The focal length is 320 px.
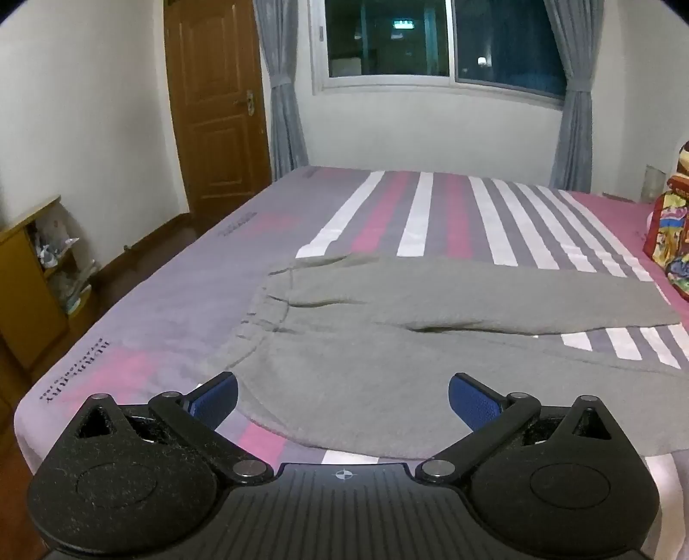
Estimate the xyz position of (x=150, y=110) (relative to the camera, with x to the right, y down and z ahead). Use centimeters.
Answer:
(-151.2, -145.1, 184.1)

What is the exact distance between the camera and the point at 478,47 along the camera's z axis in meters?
1.388

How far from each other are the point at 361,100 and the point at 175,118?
149.9cm

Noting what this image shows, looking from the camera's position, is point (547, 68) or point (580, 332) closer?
point (580, 332)

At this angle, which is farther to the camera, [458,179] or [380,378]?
[458,179]

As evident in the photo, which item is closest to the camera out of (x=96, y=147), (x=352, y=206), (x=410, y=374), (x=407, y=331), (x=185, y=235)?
(x=410, y=374)

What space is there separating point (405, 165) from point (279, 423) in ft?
6.189

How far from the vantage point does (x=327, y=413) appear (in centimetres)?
33.0

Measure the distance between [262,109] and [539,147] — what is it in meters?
1.828

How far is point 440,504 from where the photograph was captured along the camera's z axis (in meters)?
0.048

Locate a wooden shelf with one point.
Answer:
(30, 276)

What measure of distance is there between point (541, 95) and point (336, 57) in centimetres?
133.5

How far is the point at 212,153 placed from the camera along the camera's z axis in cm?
210.0

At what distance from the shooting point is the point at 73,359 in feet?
1.238

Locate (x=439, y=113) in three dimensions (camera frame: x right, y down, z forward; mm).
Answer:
(580, -1113, 1657)

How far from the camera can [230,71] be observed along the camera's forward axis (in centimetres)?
171.2

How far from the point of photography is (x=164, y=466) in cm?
5.3

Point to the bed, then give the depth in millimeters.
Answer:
(164, 310), 504 millimeters

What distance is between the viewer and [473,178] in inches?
45.75
